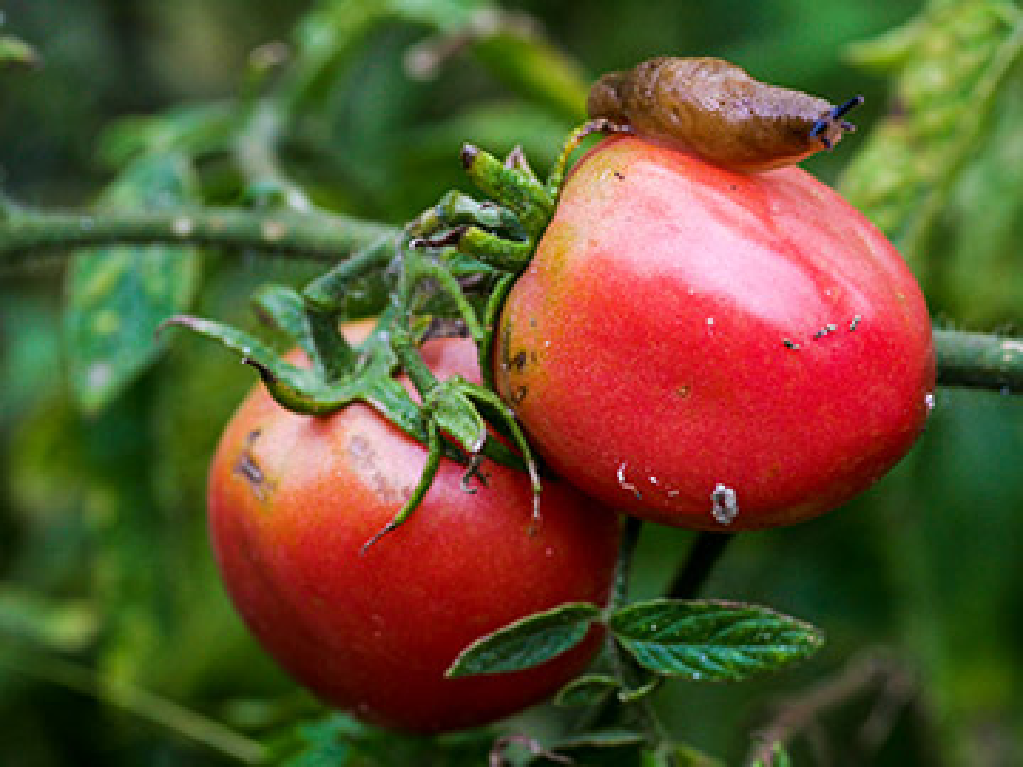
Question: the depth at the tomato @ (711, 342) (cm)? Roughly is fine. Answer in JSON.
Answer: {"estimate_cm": 28}

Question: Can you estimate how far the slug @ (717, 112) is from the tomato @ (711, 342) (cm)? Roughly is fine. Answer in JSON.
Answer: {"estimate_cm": 3}

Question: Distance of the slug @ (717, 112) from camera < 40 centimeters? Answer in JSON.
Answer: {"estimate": true}

